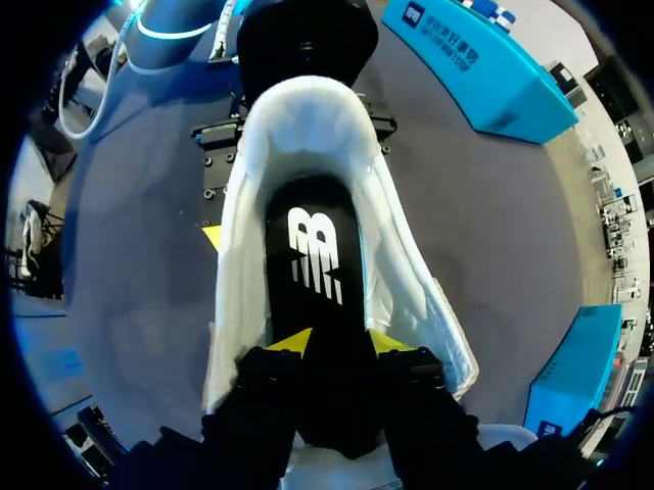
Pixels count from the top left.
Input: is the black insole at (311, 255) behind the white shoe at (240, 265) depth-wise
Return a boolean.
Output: True
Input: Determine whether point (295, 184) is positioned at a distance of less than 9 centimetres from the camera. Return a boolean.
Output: False
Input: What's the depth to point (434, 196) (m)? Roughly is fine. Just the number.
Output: 0.19
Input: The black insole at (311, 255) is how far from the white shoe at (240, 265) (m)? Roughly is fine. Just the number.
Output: 0.05
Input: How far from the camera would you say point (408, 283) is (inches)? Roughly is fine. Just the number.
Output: 3
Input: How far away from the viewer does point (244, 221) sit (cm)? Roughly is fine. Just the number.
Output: 8
